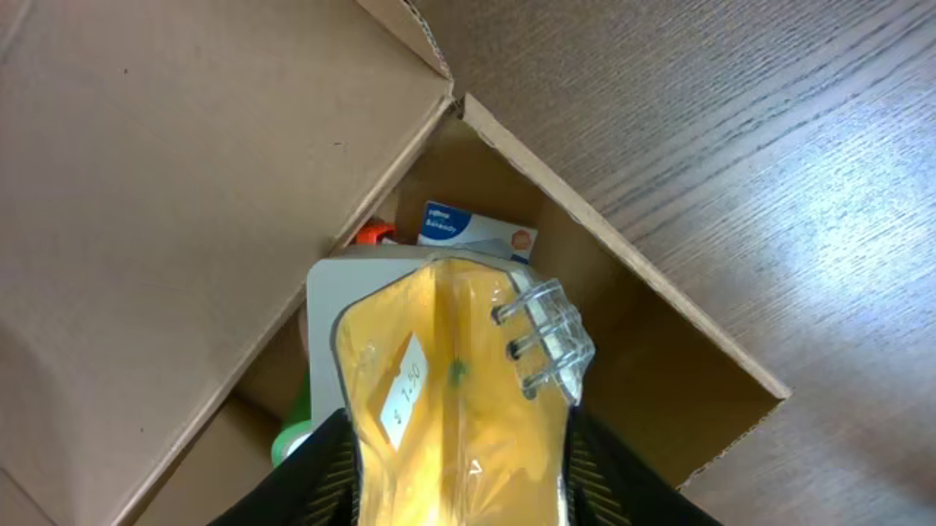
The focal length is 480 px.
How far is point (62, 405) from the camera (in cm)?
14.9
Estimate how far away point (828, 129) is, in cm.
21.9
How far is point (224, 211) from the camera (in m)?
0.131
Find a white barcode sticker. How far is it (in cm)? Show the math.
Pixel: (414, 367)
Edges: (387, 435), (422, 348)
Apparent size = sqrt((422 - 387)^2 + (435 - 348)^2) = 94 px
Real size ≈ 1.7 cm
Distance from the camera = focal length * real size / apparent size = 480 * 1.7 / 94 = 8.7 cm
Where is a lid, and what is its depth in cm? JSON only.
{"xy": [212, 122], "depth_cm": 12.9}
